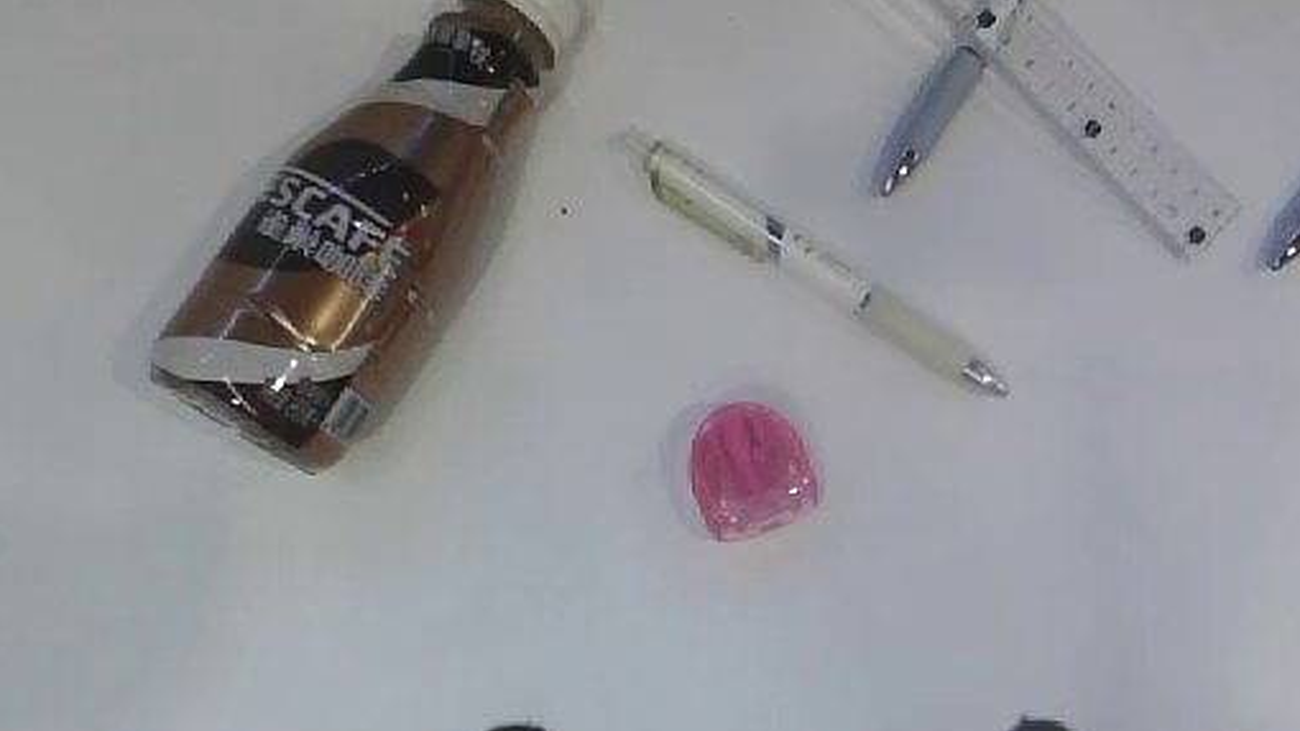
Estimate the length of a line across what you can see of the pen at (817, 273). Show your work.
Real span ~ 14.9 cm
Endpoints: (623, 145), (1002, 395)
Span in the image = sqrt((1002 - 623)**2 + (395 - 145)**2) = 454 px
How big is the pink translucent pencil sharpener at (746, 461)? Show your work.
Real span ~ 4.1 cm
Endpoints: (724, 406), (774, 530)
Span in the image = sqrt((774 - 724)**2 + (530 - 406)**2) = 134 px
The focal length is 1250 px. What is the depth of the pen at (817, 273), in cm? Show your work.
Distance = focal length * real span / span in the image = 1250 * 14.9 / 454 = 41.0 cm
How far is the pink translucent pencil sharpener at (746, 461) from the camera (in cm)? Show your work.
Distance = focal length * real span / span in the image = 1250 * 4.1 / 134 = 38.2 cm
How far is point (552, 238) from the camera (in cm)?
40.8
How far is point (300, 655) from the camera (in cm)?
38.8
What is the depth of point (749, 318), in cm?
40.9
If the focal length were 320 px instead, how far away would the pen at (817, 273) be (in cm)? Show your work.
Distance = focal length * real span / span in the image = 320 * 14.9 / 454 = 10.5 cm
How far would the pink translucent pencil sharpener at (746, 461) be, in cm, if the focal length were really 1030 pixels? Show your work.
Distance = focal length * real span / span in the image = 1030 * 4.1 / 134 = 31.5 cm
